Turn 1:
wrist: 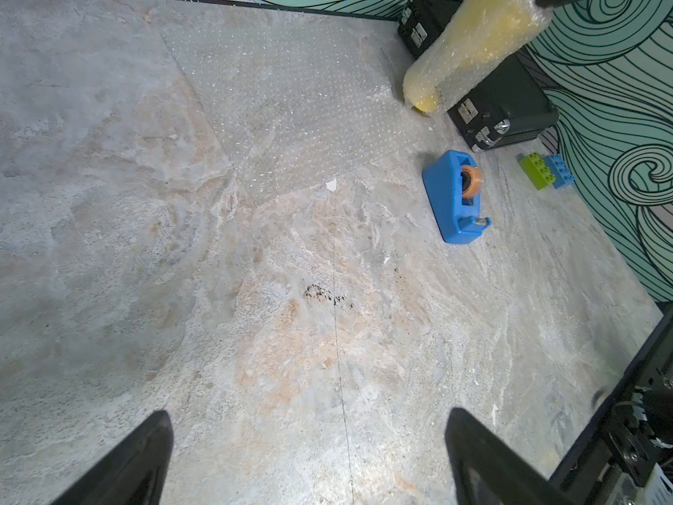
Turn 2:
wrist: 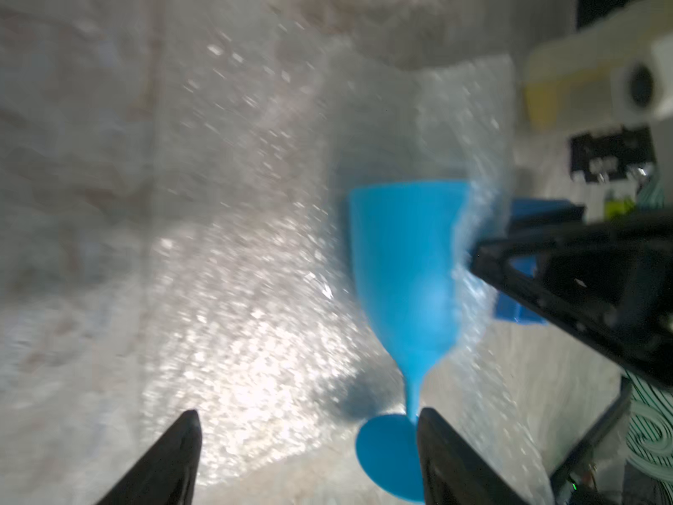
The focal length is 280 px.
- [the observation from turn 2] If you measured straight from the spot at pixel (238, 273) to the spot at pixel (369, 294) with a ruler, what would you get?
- About 7.9 centimetres.
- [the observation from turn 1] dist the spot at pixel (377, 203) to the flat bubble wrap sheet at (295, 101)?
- About 17.6 centimetres, straight-line.
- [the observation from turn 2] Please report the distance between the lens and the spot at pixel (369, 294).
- The depth is 17.1 centimetres.
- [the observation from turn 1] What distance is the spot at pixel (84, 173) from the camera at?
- It's 24.6 centimetres away.
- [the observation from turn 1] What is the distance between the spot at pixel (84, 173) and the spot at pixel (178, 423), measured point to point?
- I'd say 23.0 centimetres.
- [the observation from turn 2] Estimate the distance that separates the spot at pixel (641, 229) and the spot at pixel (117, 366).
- Looks like 23.7 centimetres.
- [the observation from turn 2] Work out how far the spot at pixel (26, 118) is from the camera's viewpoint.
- Maybe 10.7 centimetres.
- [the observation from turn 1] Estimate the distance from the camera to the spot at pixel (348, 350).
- I'd say 29.2 centimetres.
